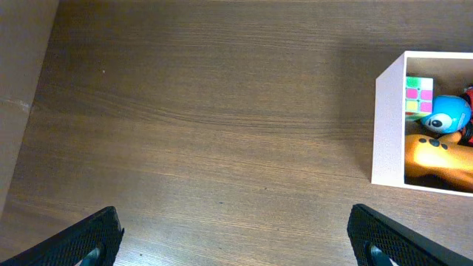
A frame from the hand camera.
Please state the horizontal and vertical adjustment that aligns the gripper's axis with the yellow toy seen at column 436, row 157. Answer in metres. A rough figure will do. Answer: Right by 0.28 meters, down by 0.10 meters
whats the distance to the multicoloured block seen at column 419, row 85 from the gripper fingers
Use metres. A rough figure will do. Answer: Around 0.40 meters
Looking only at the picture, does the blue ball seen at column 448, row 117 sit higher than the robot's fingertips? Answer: Yes
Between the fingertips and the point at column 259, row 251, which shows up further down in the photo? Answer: The point at column 259, row 251
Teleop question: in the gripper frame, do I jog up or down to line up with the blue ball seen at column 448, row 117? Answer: Down
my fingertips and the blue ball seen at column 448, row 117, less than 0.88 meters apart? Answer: Yes
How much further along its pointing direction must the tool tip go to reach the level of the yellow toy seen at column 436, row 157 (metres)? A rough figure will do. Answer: Around 0.21 meters
